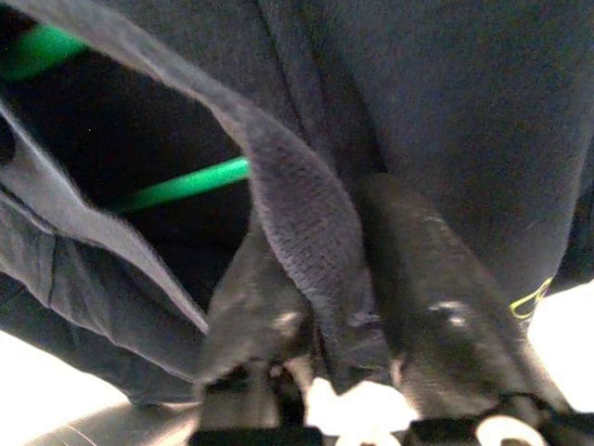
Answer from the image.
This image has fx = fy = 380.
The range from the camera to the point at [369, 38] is 8 cm.
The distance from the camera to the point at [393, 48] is 8 cm.
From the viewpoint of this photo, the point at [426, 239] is 6 cm away.
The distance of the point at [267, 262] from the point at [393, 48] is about 5 cm.
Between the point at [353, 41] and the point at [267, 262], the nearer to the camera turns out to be the point at [267, 262].
